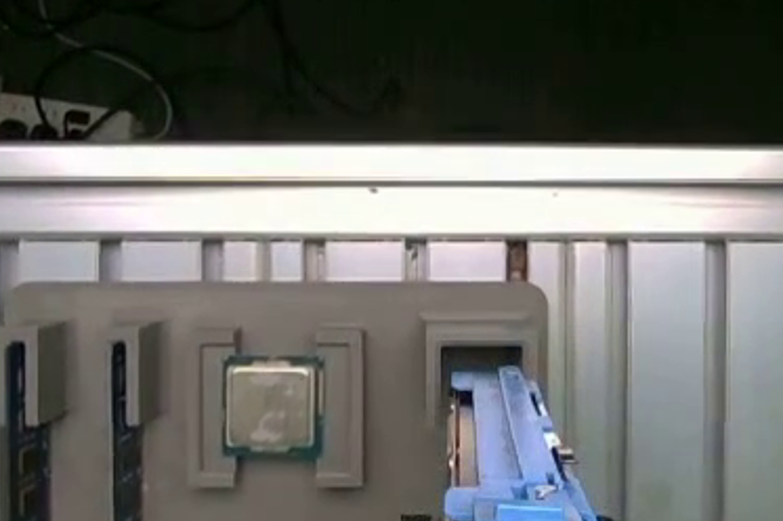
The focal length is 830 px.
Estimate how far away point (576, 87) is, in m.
1.172
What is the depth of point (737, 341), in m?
0.334
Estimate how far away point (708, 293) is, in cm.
33.4
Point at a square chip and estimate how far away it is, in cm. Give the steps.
Pixel: (269, 389)
Edge pixels: (225, 406), (320, 406)
Size in the image = 320 - 225 = 95 px
Physical size: about 3.5 cm
Depth = focal length * physical size / size in the image = 830 * 3.5 / 95 = 30.6 cm
